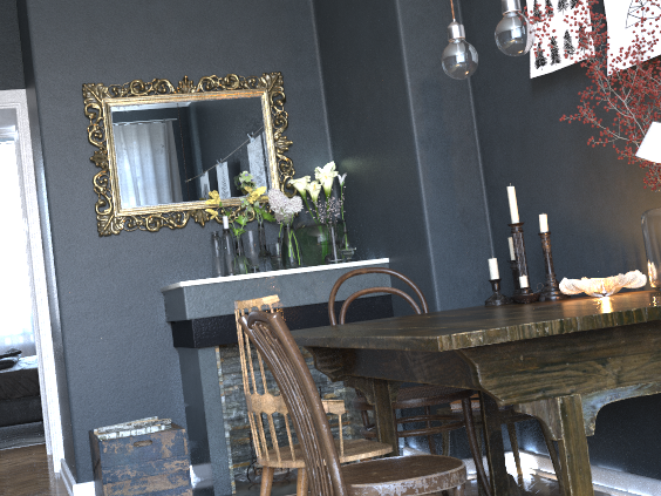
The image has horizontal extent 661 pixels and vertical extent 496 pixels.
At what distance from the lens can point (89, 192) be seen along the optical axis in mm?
5120

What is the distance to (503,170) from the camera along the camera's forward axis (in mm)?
4386

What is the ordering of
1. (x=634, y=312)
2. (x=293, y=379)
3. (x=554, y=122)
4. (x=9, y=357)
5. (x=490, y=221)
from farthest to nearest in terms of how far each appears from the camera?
(x=9, y=357), (x=490, y=221), (x=554, y=122), (x=293, y=379), (x=634, y=312)

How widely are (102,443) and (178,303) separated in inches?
28.4

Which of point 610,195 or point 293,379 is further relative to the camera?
point 610,195

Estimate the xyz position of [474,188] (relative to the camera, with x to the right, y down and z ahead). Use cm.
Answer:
(62, -26, 454)

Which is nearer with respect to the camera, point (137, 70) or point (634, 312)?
point (634, 312)

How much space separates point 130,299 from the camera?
16.9ft

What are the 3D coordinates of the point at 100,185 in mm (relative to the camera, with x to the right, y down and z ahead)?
(-1143, -308, 5107)

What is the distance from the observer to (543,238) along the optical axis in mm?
3561

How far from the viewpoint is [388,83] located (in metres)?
4.68

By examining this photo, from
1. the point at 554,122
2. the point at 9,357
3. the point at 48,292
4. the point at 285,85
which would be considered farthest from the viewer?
the point at 9,357

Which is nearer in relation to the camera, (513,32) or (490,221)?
(513,32)

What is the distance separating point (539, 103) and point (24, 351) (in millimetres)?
7617

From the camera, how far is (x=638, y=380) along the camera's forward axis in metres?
2.42

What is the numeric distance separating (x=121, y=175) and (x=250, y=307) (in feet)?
7.69

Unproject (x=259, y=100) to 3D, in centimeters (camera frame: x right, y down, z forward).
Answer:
(-37, -77, 541)

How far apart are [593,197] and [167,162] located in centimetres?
231

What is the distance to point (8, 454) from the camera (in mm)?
7234

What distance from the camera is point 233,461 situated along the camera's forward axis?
17.0 ft

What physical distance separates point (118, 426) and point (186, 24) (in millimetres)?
2075

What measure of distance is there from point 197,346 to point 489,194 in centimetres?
145

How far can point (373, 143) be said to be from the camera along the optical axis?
494 cm
